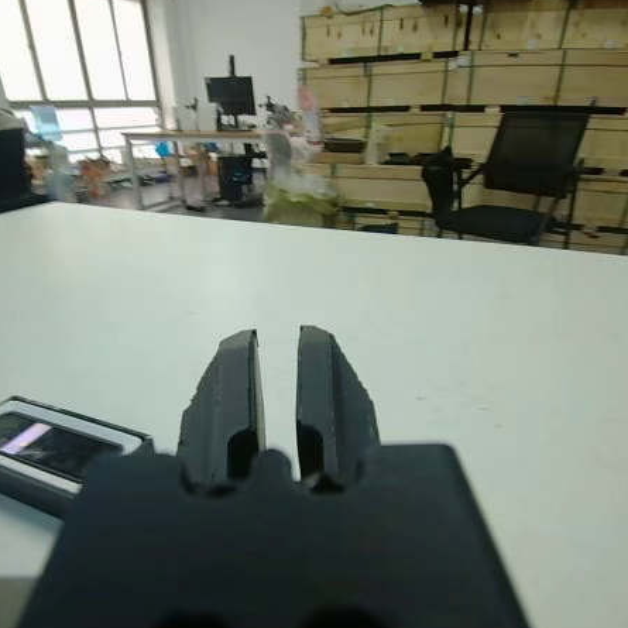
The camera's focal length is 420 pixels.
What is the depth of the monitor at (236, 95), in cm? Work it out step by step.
Actual span ≈ 35.9 cm
Endpoints: (208, 95), (253, 95)
Span in the image = 253 - 208 = 45 px
Distance = focal length · actual span / span in the image = 420 · 35.9 / 45 = 335.1 cm
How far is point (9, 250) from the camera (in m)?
0.635
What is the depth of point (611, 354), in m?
0.327
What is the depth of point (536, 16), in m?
2.002
